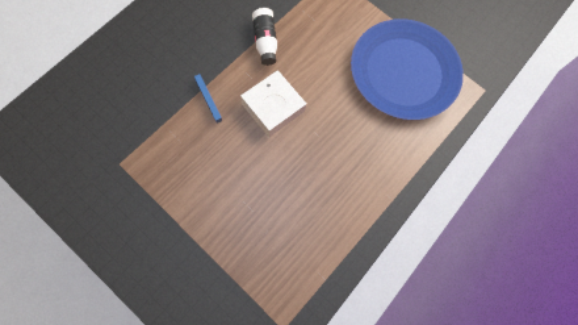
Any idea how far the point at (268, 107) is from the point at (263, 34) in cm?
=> about 15.3 cm
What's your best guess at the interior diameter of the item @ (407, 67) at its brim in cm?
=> about 22.0 cm
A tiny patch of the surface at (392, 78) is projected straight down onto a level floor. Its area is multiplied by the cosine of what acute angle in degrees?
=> about 0°
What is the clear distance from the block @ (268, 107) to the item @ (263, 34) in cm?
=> about 2.9 cm
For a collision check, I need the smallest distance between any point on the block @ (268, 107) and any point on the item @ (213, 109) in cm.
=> about 4.9 cm
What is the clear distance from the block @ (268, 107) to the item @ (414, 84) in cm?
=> about 11.1 cm
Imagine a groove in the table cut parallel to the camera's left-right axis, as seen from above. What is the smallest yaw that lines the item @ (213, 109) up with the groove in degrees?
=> about 63°
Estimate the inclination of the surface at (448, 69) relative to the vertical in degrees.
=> about 63°
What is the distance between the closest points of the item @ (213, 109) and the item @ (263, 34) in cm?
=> about 11.9 cm
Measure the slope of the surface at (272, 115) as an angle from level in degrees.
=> about 9°
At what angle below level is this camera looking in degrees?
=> about 73°
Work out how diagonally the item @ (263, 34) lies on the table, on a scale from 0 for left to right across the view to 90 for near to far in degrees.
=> about 82°
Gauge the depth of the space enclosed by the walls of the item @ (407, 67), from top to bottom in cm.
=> about 1.8 cm
